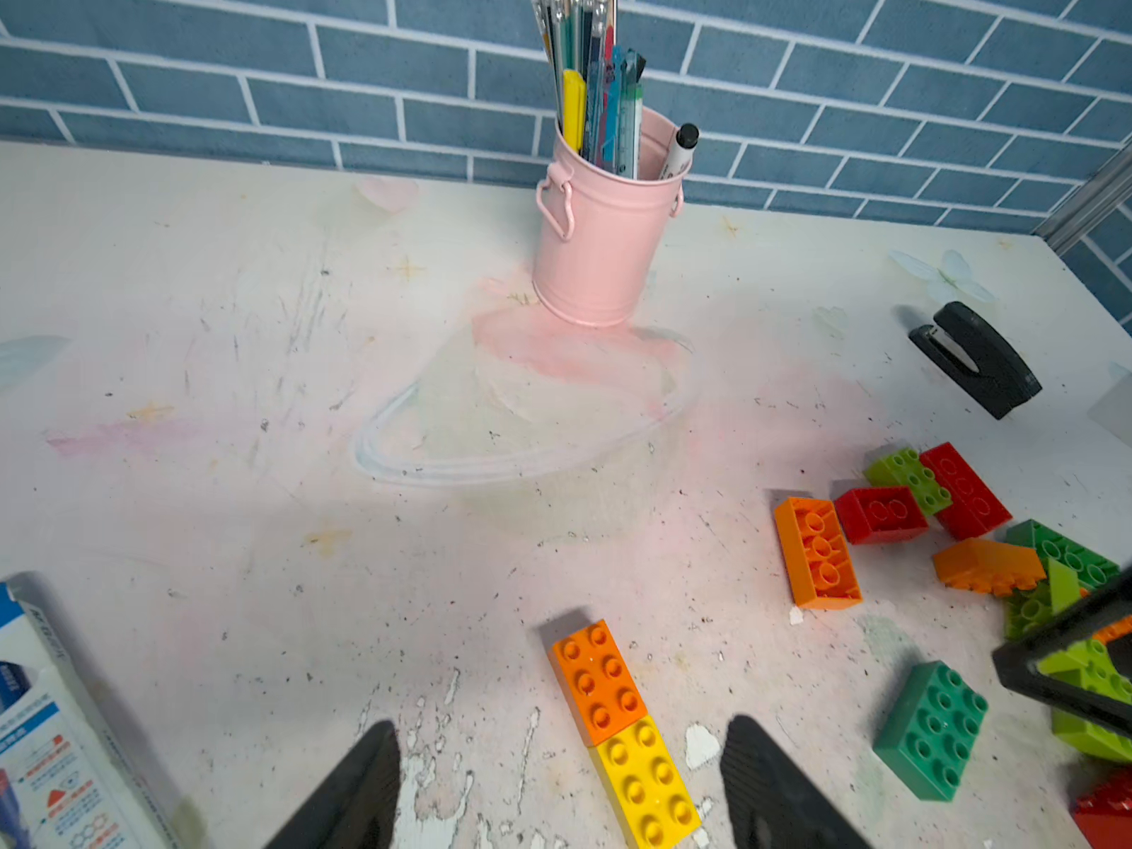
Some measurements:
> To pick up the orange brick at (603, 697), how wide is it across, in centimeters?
3.4 cm.
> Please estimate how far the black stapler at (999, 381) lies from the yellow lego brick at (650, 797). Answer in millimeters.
438 mm.
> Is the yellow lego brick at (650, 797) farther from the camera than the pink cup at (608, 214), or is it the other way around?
The pink cup.
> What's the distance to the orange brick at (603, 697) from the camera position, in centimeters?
24.0 cm.
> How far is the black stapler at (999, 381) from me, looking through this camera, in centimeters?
41.0 cm.
